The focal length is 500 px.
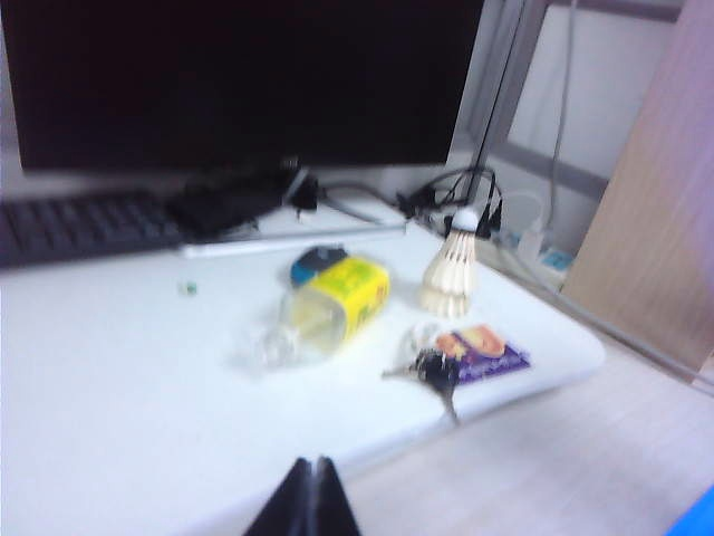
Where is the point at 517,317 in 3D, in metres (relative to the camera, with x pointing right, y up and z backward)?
(0.170, -0.055, -0.574)

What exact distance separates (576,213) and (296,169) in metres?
0.479

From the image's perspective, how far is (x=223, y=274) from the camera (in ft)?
1.762

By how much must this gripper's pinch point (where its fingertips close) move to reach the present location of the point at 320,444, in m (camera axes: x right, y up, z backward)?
(-0.023, -0.086, -0.264)

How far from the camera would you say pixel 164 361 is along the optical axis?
15.82 inches

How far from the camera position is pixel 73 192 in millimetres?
589

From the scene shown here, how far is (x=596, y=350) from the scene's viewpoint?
549mm

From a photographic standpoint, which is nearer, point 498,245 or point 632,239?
point 632,239

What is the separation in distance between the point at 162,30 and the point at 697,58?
57.1 centimetres

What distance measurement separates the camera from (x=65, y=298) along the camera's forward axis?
0.447m

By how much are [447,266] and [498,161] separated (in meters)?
0.520

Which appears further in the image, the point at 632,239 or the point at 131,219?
the point at 632,239

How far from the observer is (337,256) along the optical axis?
0.544 meters

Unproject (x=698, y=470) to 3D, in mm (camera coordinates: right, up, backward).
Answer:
(326, -197, -497)

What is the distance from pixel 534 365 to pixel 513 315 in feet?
0.298

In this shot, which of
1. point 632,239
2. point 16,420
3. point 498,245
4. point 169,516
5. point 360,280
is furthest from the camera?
point 498,245

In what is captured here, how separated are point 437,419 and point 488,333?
143mm

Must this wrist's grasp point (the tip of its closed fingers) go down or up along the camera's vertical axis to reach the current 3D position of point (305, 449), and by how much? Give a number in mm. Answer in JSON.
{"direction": "down", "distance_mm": 87}

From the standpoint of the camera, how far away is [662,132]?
2.010ft

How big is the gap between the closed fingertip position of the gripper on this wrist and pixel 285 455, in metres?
0.269

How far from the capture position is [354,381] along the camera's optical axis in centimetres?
42.5

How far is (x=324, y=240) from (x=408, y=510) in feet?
1.157

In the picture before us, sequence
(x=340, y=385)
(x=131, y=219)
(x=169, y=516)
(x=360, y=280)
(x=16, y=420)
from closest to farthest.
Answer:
(x=169, y=516)
(x=16, y=420)
(x=340, y=385)
(x=360, y=280)
(x=131, y=219)

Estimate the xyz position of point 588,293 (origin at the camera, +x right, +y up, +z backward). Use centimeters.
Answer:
(31.4, -3.4, -72.1)

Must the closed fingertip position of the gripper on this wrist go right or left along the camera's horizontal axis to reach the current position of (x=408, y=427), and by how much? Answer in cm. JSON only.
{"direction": "right", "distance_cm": 4.2}

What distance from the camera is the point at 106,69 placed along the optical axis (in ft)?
1.534

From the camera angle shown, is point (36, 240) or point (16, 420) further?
point (36, 240)
